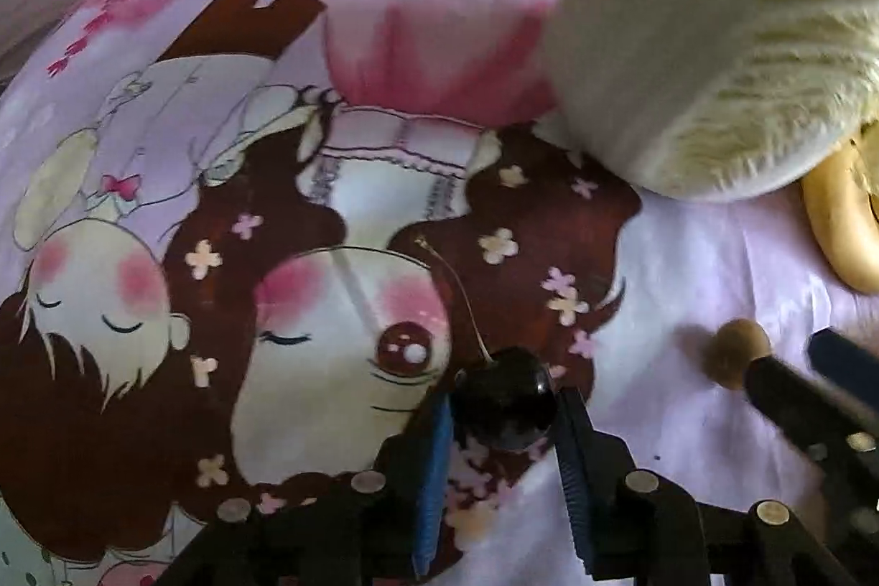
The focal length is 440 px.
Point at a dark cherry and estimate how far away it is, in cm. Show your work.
Position in the image: (502, 398)
Endpoints: (461, 426), (551, 380)
Apparent size = √((551 - 461)² + (426 - 380)²) = 101 px
Physical size ≈ 2.9 cm
Depth = focal length · physical size / apparent size = 440 · 2.9 / 101 = 12.6 cm
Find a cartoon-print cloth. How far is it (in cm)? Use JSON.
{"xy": [207, 223], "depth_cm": 13.9}
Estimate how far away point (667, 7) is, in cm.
9.4
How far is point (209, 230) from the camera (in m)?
0.139
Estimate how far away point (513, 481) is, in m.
0.136
